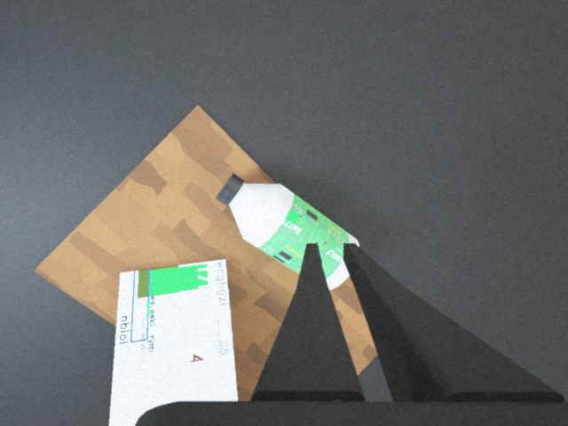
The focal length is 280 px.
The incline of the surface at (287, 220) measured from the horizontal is 15°.
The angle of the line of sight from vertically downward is 15°.
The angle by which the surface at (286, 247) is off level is 24°.
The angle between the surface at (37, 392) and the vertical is 90°.
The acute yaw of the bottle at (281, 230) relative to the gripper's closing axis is 37°.
